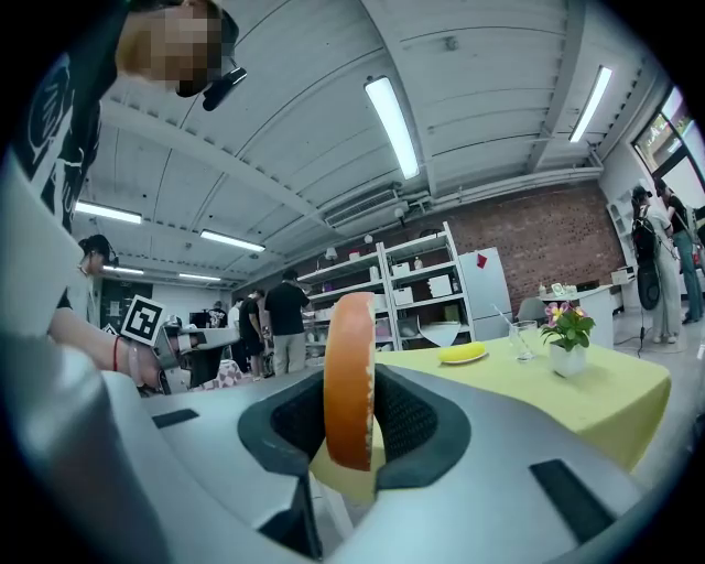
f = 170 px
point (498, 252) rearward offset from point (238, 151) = 0.80 m
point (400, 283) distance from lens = 2.71 m
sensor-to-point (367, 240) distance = 2.60 m
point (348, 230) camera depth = 3.06 m
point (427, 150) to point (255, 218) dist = 2.88 m
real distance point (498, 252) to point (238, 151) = 3.82 m
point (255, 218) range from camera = 2.61 m
